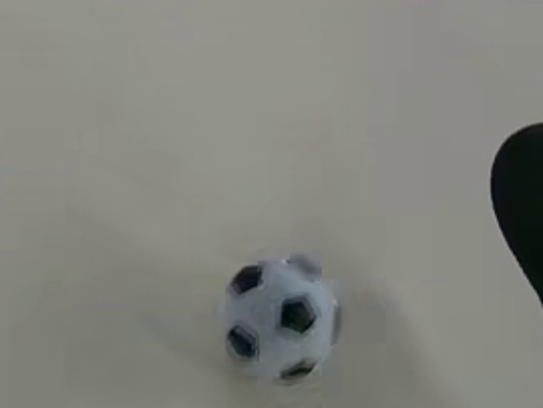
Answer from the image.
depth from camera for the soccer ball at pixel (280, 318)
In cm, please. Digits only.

15.0

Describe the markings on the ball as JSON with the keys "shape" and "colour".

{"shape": "pentagon", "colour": "black"}

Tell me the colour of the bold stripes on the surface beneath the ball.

The surface has no bold stripes; it is a plain, pale greyish beige.

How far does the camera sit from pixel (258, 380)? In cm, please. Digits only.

15.3

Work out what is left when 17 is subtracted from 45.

28

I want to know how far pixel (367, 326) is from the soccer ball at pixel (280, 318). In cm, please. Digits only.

2.2

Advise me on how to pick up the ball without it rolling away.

Lower the gripper over it slowly and close evenly on opposite sides at its widest part.

